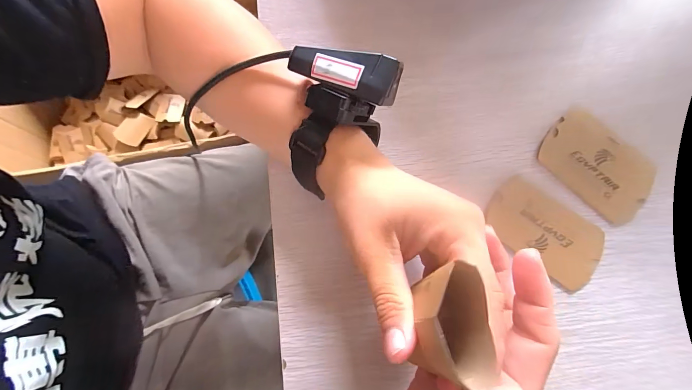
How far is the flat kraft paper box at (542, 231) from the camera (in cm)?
27.4
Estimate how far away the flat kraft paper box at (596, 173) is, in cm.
28.9
